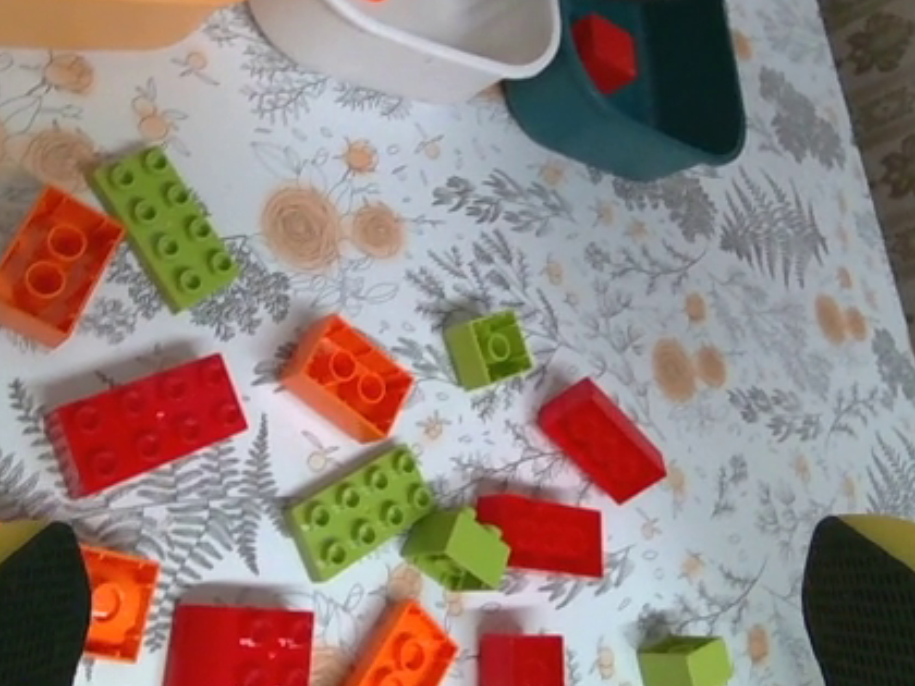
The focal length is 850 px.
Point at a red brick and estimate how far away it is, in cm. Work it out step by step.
Location: (604, 51)
Edge pixels: (589, 14), (625, 86)
Size in pixels = √((625 - 589)² + (86 - 14)²) = 80 px
Physical size ≈ 5.0 cm
Distance from the camera = focal length · physical size / size in pixels = 850 · 5.0 / 80 = 53.1 cm
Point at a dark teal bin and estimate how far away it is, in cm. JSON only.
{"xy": [650, 133], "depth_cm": 46.2}
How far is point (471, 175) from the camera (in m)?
0.466
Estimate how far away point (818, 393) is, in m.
0.615
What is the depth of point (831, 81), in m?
0.807
